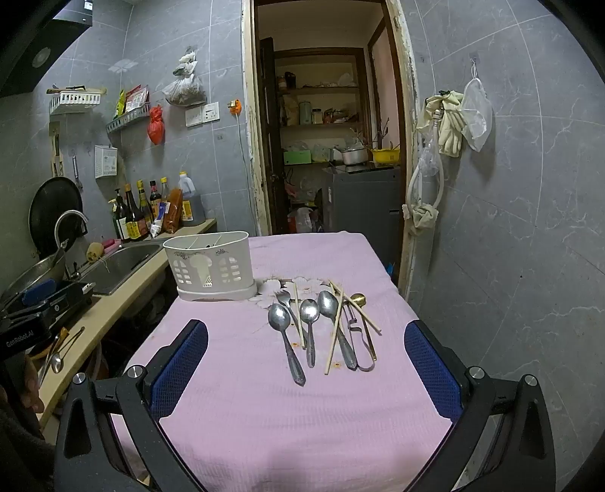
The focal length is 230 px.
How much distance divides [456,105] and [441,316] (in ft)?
3.027

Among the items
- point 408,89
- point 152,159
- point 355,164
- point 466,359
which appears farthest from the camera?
point 355,164

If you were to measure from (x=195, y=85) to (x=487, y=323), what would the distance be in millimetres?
1466

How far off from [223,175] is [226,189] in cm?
6.6

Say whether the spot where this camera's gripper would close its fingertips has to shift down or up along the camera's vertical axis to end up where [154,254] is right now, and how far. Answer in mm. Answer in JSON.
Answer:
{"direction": "up", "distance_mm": 41}

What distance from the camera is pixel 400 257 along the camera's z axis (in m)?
1.187

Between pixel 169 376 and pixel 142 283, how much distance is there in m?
0.611

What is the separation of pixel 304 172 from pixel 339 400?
2115 mm

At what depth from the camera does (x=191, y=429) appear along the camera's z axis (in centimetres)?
20.0

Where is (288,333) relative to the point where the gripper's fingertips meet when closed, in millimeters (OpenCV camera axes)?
(-26, 89, 234)

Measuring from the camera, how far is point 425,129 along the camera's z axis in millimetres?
751

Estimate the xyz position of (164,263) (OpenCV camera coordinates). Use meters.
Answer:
(-0.442, 0.025, 0.642)

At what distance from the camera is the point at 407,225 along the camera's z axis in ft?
3.228

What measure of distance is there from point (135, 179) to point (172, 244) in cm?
88.8

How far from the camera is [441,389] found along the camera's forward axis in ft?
0.214

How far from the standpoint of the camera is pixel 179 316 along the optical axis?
41.7cm

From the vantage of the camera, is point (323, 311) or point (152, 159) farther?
point (152, 159)

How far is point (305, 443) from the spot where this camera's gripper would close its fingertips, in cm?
17.9

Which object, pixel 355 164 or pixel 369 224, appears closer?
pixel 369 224

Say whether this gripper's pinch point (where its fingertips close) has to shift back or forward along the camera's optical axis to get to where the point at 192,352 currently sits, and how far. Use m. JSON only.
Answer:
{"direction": "back", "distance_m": 0.041}

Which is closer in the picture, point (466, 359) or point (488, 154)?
point (488, 154)

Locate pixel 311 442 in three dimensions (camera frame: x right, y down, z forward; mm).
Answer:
(8, 203, 192)

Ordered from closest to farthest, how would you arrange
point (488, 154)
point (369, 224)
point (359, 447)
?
1. point (359, 447)
2. point (488, 154)
3. point (369, 224)

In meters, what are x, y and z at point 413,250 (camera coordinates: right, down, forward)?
(0.549, -0.025, 1.083)

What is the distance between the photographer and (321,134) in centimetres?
207.0

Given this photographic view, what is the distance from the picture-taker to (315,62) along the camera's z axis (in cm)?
172.5

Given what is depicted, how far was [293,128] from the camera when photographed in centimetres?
203.8
